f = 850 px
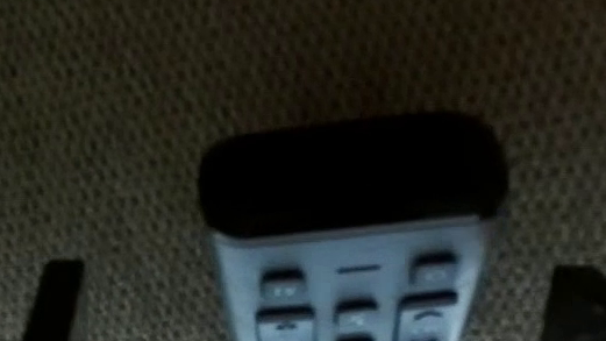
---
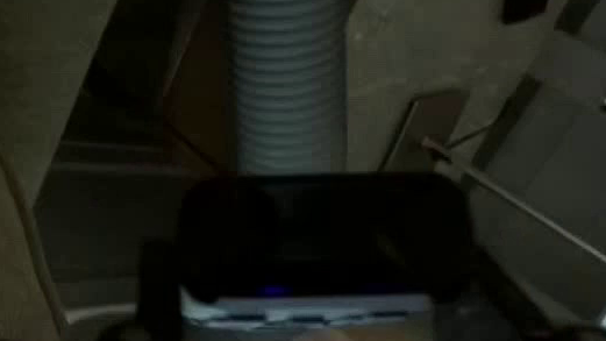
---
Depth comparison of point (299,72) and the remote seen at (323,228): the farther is point (299,72).
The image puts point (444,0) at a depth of 1140 millimeters.
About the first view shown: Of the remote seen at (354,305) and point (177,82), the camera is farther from point (177,82).
